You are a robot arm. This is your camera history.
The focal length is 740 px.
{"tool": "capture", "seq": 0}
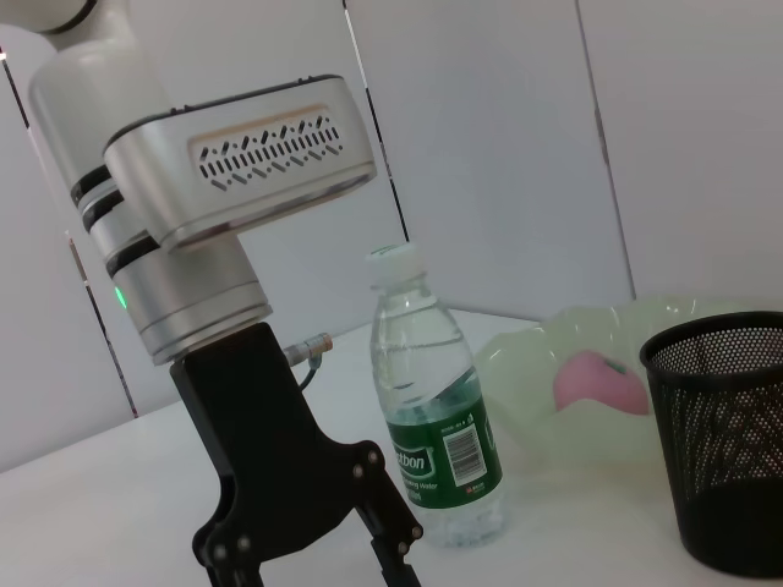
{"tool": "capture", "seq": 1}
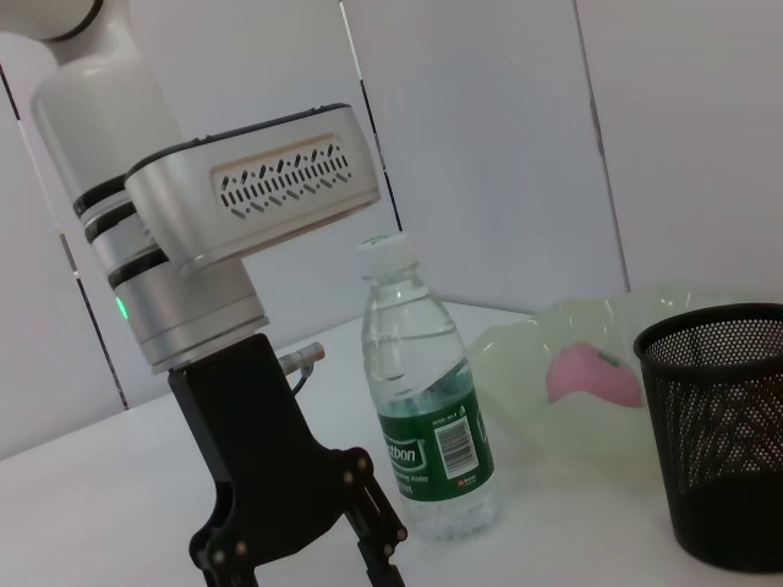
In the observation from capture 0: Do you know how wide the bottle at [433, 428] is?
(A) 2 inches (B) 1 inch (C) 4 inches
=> A
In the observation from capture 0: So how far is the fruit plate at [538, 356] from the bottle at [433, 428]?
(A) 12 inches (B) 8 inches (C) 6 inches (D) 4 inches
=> B
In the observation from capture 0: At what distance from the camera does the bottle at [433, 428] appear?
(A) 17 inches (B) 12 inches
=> A
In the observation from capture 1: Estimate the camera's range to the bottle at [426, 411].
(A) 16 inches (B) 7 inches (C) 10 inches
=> A
